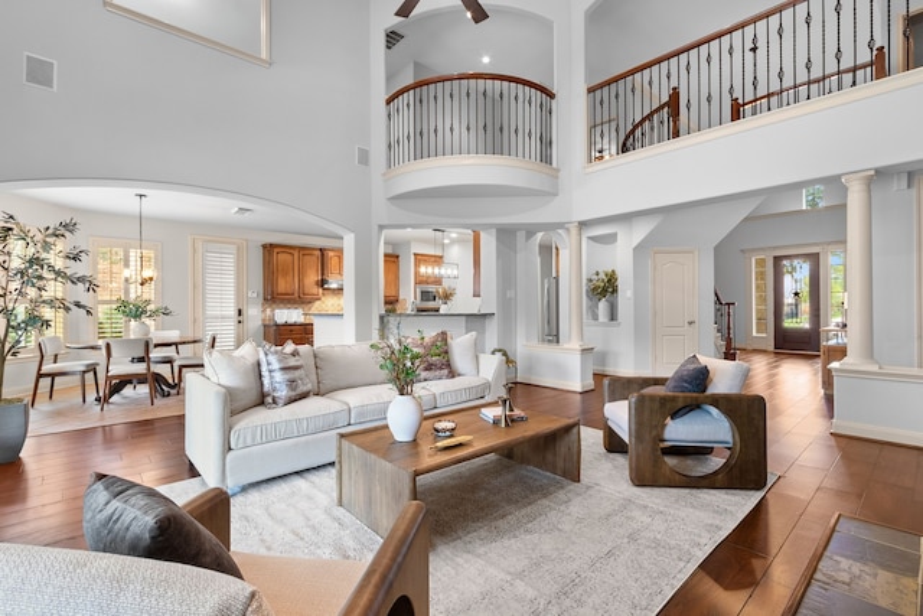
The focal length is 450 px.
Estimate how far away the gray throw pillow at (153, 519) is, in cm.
89.1
